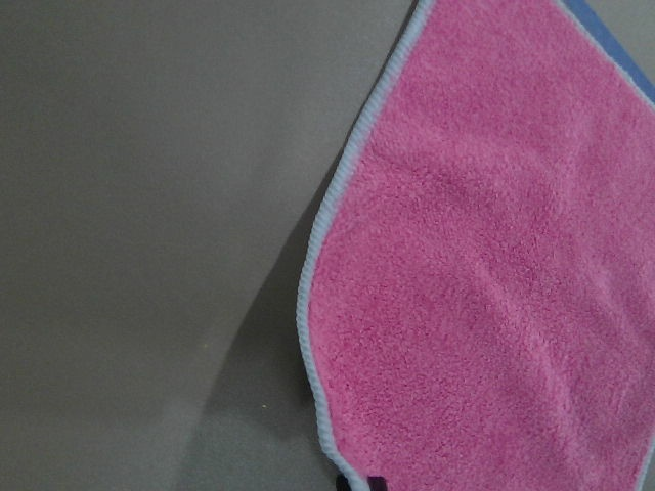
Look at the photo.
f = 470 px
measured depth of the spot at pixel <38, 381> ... 5.8 inches
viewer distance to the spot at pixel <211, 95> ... 6.4 inches
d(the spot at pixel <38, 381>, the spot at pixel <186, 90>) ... 4.1 inches
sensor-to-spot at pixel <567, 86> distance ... 9.0 inches
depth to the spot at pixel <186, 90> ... 6.3 inches
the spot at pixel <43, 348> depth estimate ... 5.8 inches
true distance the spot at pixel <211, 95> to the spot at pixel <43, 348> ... 3.9 inches
